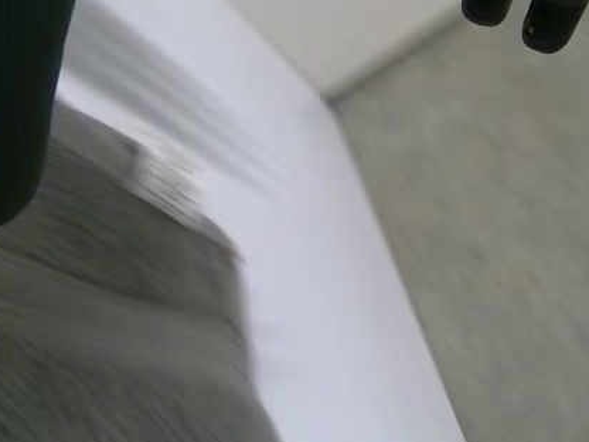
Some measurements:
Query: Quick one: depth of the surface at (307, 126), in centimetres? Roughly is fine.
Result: ~72 cm
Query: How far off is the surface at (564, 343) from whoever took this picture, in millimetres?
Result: ~586 mm
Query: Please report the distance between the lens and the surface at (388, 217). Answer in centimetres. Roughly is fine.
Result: ~76 cm
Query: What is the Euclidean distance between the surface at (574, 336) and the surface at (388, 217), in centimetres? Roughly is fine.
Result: ~27 cm
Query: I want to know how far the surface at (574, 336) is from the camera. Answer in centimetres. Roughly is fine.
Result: ~58 cm
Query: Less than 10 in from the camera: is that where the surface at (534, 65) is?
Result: no
